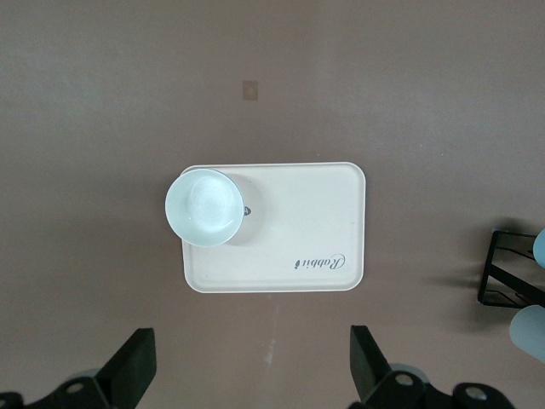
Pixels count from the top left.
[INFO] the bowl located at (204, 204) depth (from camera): 536 mm
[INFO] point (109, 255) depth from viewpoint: 575 mm
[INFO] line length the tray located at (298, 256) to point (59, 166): 430 mm
